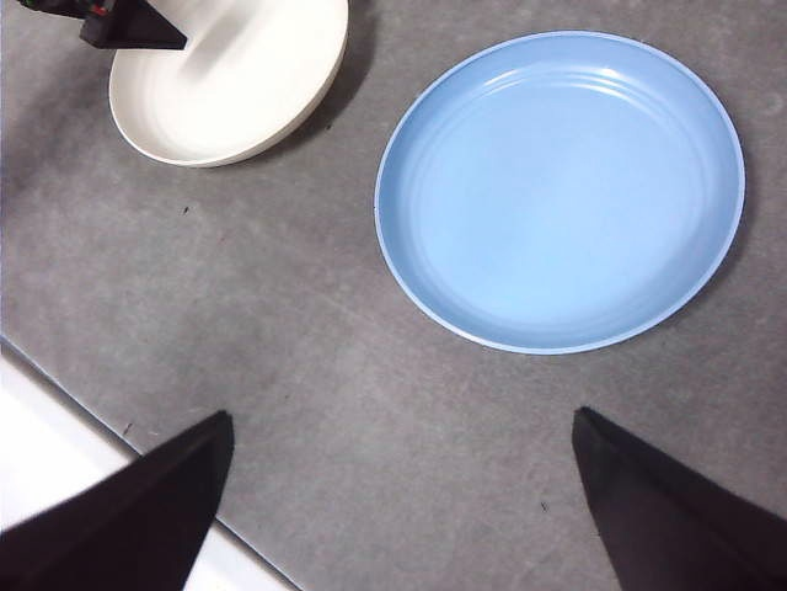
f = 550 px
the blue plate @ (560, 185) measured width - 197 mm
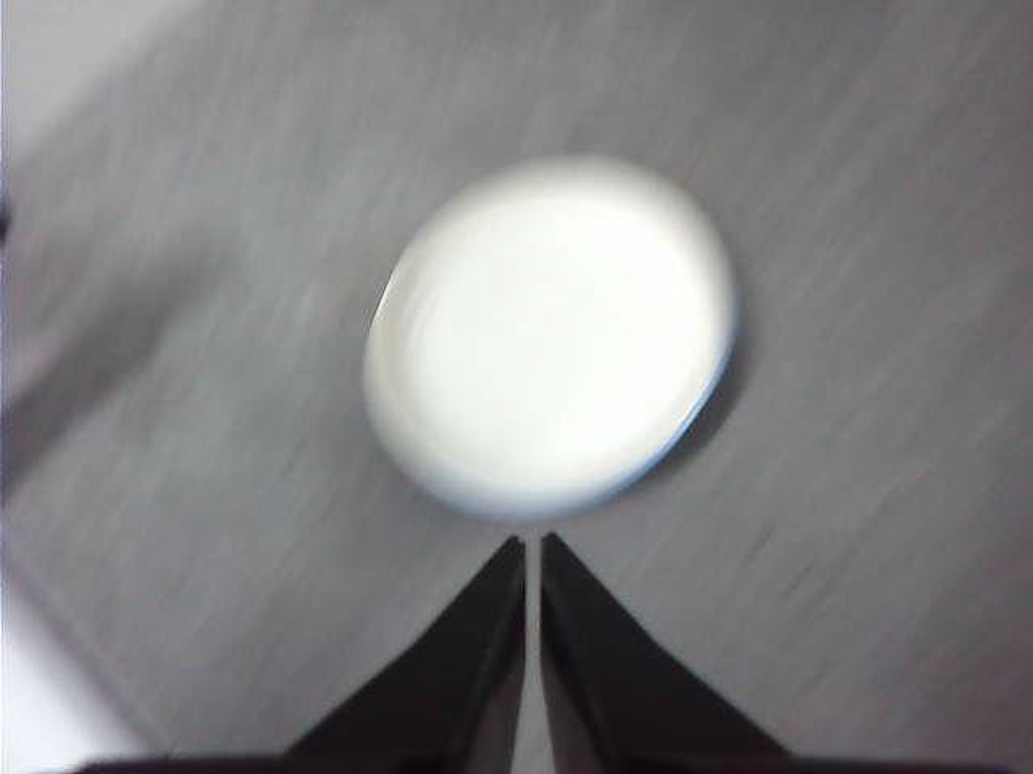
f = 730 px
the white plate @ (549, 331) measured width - 260 mm
